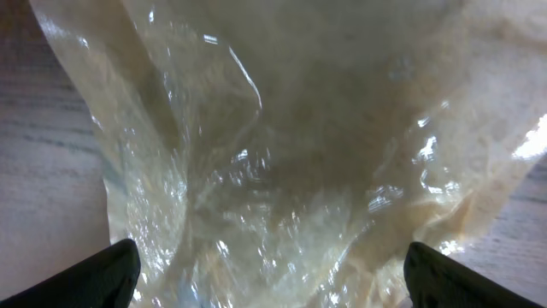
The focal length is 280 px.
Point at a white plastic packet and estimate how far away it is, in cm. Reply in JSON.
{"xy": [320, 132], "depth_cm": 10.7}
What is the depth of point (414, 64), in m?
0.092
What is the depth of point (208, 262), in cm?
13.9
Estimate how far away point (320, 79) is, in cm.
9.8
